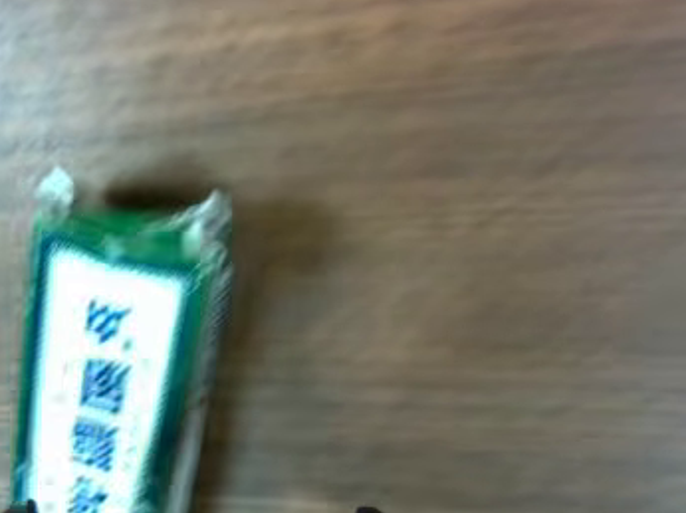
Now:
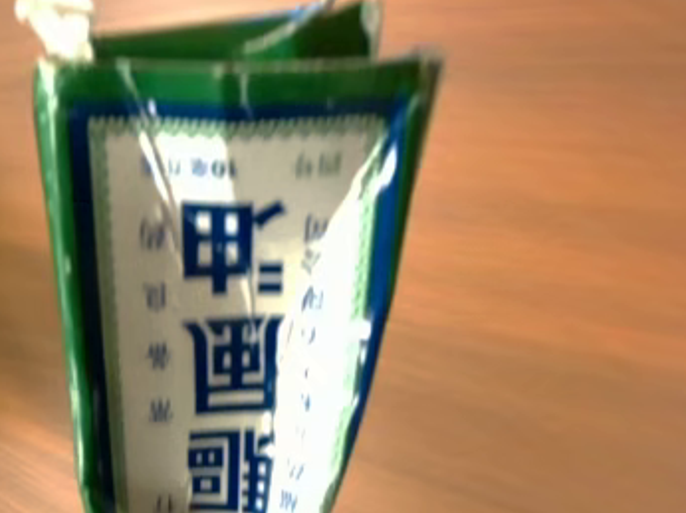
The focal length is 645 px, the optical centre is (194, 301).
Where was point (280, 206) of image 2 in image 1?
moved
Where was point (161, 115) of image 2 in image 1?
moved
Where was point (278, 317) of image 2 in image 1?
moved
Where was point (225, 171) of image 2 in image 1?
moved
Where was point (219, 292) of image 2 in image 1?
moved
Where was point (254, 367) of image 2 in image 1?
moved
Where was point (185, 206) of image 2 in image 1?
moved
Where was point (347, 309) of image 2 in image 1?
moved
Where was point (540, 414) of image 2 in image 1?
[469, 234]
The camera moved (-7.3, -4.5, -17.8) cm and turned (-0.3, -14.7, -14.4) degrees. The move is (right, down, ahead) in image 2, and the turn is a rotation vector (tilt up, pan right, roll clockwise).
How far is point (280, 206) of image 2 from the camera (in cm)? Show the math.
In image 1: it moved, so can't triangulate
Depth ≈ 5.7 cm
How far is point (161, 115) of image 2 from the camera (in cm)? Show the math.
In image 1: it moved, so can't triangulate
Depth ≈ 5.5 cm
